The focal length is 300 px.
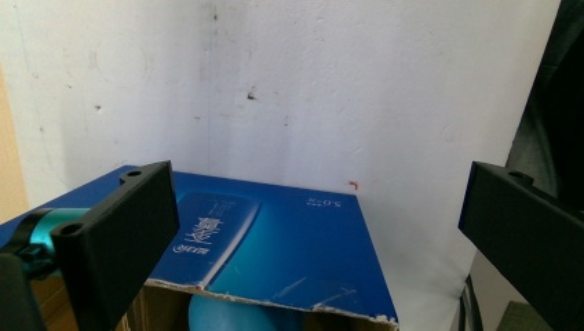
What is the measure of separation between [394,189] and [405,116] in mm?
75

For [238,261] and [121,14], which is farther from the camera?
[121,14]

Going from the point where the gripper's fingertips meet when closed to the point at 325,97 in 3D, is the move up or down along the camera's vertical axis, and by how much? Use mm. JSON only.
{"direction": "up", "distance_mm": 72}

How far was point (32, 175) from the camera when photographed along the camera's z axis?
12.74 inches

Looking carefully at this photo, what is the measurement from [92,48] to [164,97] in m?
0.08

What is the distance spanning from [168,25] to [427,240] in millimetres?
335

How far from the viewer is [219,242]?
0.20 meters

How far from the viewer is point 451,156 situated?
29.3 centimetres

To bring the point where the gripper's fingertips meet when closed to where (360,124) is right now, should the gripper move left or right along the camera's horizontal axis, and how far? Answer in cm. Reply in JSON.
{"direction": "right", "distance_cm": 5.6}

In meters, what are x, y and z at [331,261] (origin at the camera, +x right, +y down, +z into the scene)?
(0.026, 0.063, 0.196)

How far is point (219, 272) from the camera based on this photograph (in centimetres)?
17.4

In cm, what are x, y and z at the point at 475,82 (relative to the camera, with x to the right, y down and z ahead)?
(16.8, -7.6, 27.1)

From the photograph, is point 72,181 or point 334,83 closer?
point 334,83

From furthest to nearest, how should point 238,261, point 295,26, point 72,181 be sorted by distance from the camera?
point 72,181 → point 295,26 → point 238,261

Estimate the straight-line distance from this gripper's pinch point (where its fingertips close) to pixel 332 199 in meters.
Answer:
0.18

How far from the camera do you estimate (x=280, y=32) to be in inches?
10.51

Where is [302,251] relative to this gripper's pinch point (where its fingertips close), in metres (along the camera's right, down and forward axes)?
(-0.003, 0.051, 0.090)

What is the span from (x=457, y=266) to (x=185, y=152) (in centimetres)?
32.0

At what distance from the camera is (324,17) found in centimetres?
26.2

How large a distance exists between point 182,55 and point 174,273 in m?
0.20

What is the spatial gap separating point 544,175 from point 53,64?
0.58m

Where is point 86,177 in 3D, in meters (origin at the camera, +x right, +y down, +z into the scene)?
(-0.223, 0.012, 0.320)

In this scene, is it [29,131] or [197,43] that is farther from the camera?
[29,131]

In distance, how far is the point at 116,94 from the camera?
29.1cm

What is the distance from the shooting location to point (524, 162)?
15.44 inches

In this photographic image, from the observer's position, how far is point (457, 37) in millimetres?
262

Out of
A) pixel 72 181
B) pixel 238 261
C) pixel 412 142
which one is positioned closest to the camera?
pixel 238 261
